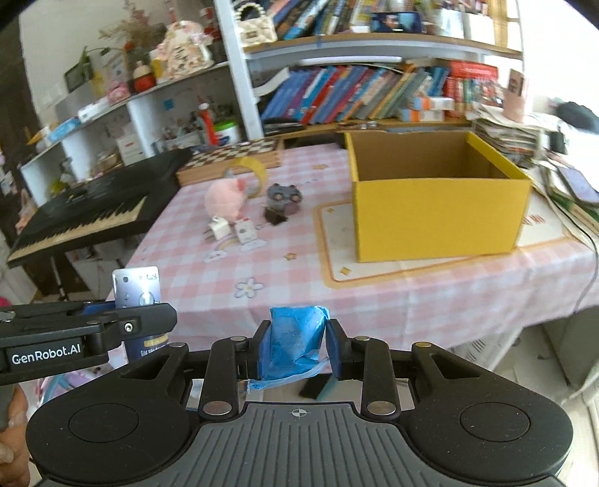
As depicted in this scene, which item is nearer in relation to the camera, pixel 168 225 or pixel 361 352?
pixel 361 352

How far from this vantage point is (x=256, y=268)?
394mm

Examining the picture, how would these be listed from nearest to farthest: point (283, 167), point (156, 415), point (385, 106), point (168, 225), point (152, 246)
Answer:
point (156, 415) < point (152, 246) < point (168, 225) < point (283, 167) < point (385, 106)

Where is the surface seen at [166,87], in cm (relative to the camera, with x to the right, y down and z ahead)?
(-55.4, -70.2, 89.2)

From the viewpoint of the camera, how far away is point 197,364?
84mm

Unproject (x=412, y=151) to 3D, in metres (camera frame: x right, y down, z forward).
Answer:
(0.201, -0.194, 0.450)

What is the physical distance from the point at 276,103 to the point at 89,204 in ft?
2.294

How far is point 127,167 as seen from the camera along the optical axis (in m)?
0.831

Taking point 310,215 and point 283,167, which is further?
point 283,167

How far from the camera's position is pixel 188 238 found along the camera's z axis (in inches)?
19.43

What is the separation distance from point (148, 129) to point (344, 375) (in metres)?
1.088

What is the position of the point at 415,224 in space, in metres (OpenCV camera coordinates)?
(0.135, -0.041, 0.310)

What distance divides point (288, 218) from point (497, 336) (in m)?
0.665

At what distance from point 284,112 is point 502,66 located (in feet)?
3.139

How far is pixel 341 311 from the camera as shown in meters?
0.341

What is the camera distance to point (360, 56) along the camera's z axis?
2.170ft

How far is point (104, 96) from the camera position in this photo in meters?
0.735

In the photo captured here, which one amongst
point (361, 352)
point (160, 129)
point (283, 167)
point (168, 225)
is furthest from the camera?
point (160, 129)

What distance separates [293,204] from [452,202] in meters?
0.274

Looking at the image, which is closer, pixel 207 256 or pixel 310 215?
pixel 207 256

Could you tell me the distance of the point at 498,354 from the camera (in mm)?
656

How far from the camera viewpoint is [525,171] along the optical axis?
0.474 meters

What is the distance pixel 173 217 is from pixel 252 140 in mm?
356
